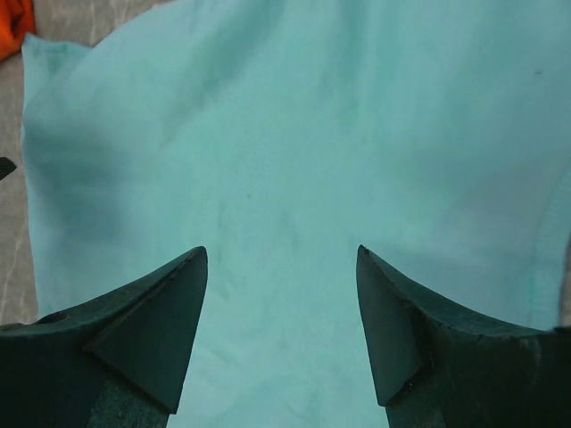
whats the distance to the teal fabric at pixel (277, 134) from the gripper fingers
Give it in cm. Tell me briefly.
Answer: Distance is 14.9 centimetres.
